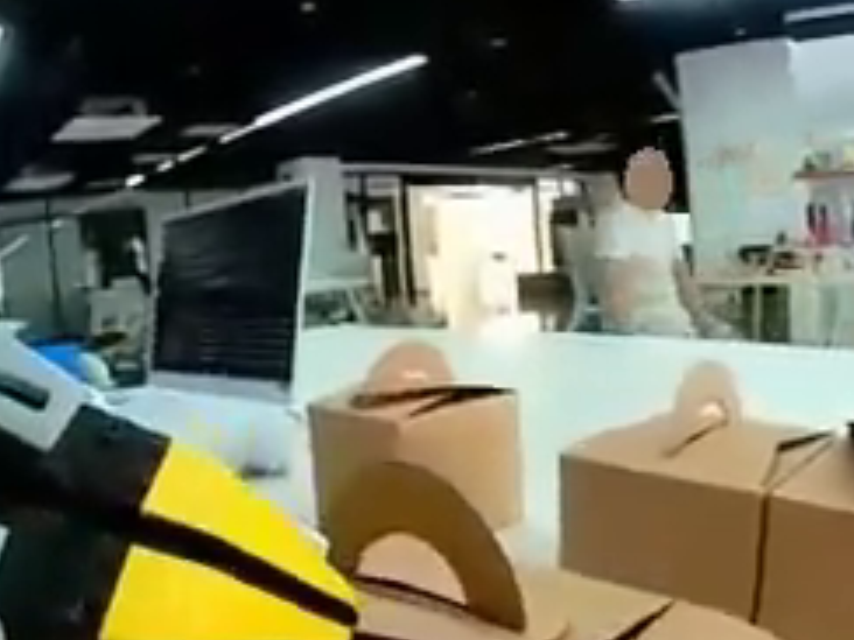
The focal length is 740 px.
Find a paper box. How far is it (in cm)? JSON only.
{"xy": [428, 421], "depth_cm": 39.9}
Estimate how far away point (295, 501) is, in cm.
52.1
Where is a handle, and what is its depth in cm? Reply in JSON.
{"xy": [390, 501], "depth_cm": 16.6}
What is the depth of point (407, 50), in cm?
475.3
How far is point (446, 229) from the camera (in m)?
5.285
